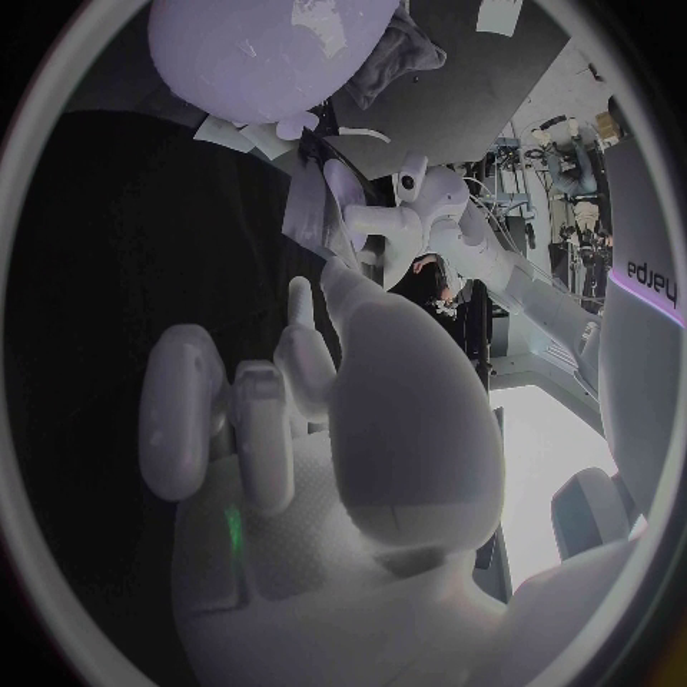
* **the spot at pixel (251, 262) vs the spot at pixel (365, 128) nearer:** spot at pixel (365, 128)
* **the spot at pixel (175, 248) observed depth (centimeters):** 43.2
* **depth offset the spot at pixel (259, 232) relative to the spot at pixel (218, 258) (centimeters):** 21.1
